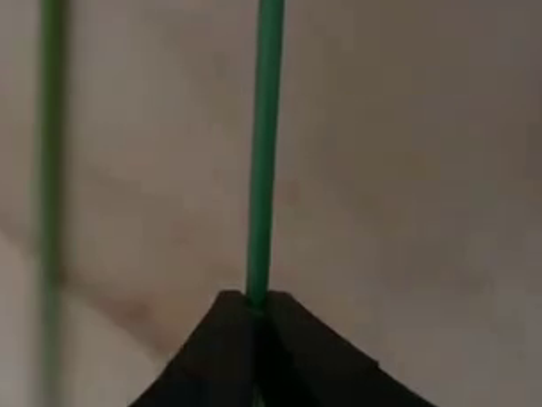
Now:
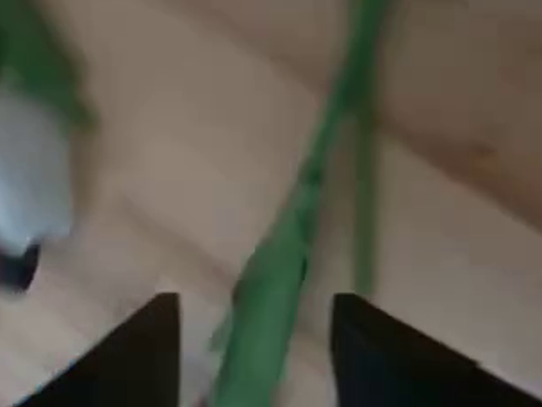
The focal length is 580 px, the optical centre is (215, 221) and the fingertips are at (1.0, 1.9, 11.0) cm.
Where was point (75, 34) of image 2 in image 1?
out of view
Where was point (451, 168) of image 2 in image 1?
[118, 319]
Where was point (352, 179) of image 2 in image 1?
[42, 320]
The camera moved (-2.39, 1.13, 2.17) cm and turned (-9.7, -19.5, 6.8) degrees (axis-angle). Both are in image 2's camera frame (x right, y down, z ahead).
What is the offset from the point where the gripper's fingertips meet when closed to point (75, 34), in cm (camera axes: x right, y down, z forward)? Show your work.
Match in image 1: out of view, so can't triangulate
Depth by eye: about 15.5 cm
Right of the camera = (x - centre x) * depth / focal length = (75 - 215) * 15.5 / 580 = -3.7 cm
Down from the camera = (y - centre y) * depth / focal length = (34 - 221) * 15.5 / 580 = -5.0 cm
Offset = (right, down, depth) - fingertips = (-3.7, -5.0, 15.5) - (1.0, 1.9, 11.0) = (-4.7, -6.9, 4.5) cm
Would the fingertips close on that exact spot? no
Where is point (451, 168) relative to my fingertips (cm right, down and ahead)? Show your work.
Match in image 1: (118, 319)
Lens distortion: small
Corrected for the turn = (118, 319) rotated by (9.7, 19.5, -6.8) degrees = (324, 218)
Disparity in x = 324 - 451 = -127 px
Pixels from centre = 324 - 215 = 109 px
Depth = (focal length * move right - pixels from centre * move ahead) / disparity = (580 * (-2.39) - 109 * 2.17) / (-127) = (-1386.2 - 236.53) / (-127) = -1622.73 / (-127) = 12.8 cm
Right of the camera = (x - centre x) * depth / focal length = (451 - 215) * 12.8 / 580 = 5.2 cm
Down from the camera = (y - centre y) * depth / focal length = (168 - 221) * 12.8 / 580 = -1.2 cm
Offset = (right, down, depth) - fingertips = (5.2, -1.2, 12.8) - (1.0, 1.9, 11.0) = (4.2, -3.1, 1.8) cm
Would the fingertips close on that exact spot? no
